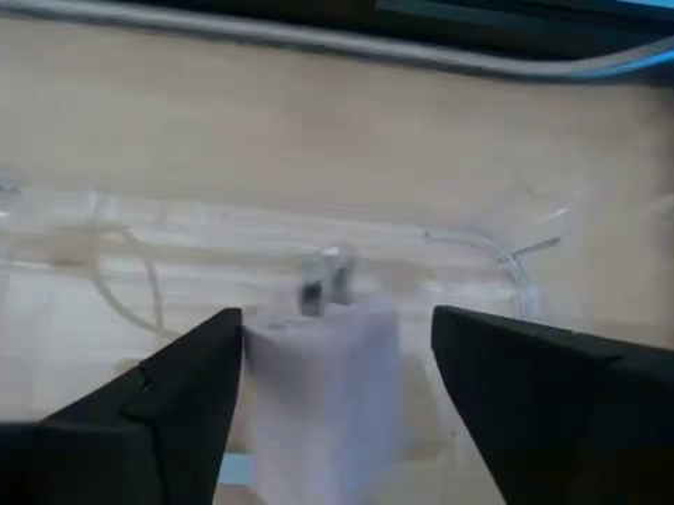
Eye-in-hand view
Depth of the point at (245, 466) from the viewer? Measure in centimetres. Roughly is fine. around 14 cm
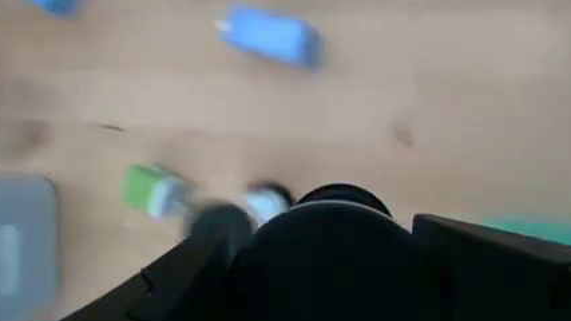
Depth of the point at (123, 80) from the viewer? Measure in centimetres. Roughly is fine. around 38 cm
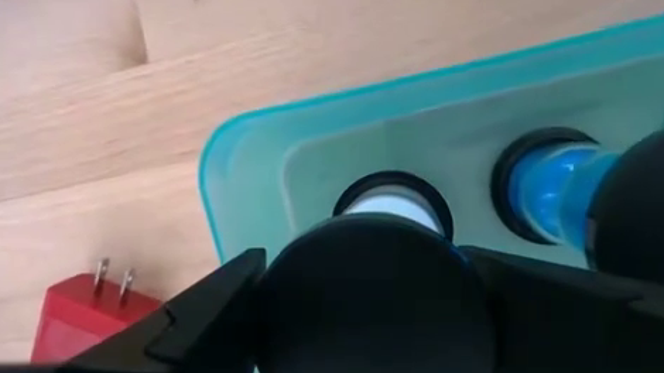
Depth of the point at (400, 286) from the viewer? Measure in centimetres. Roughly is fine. around 8 cm
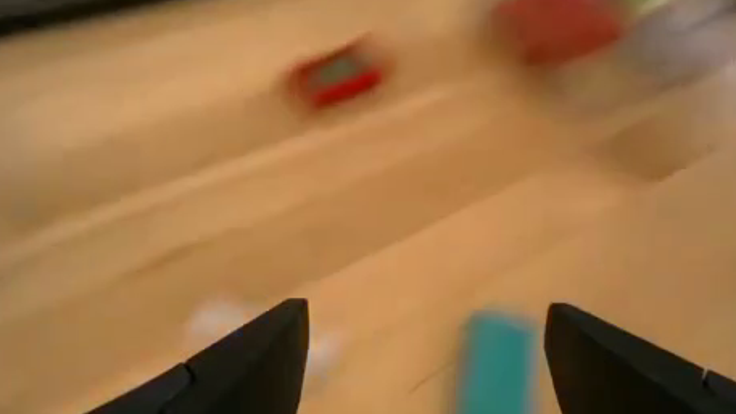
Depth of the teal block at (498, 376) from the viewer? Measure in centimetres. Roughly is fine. around 26 cm
